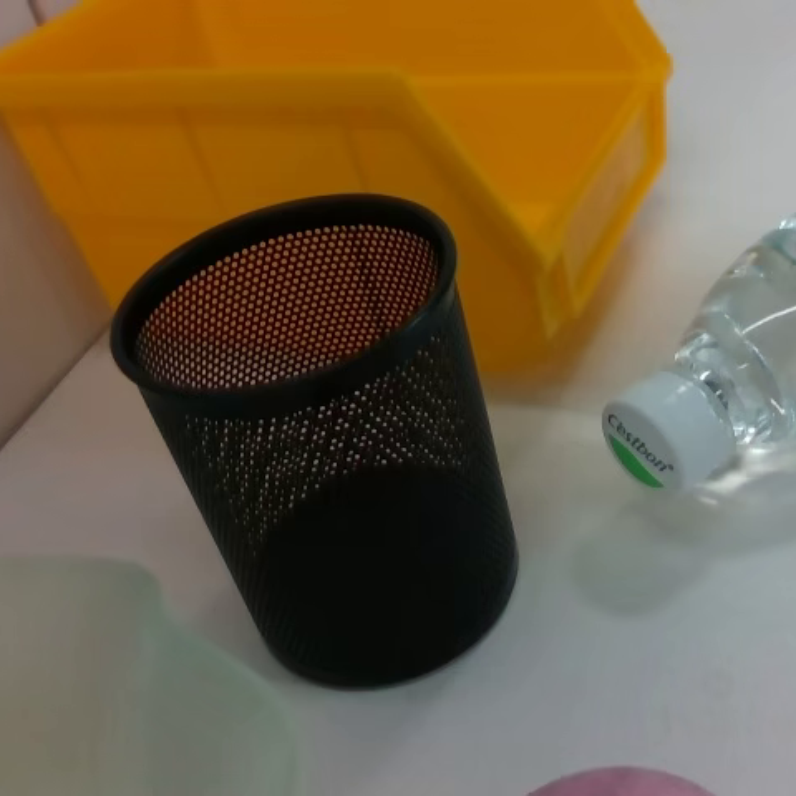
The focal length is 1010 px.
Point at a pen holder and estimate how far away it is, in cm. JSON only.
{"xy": [320, 448], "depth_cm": 21.9}
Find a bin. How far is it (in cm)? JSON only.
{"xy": [422, 115], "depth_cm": 28.3}
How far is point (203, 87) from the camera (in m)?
0.31
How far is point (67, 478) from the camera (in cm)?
36.4
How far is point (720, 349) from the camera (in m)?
0.28
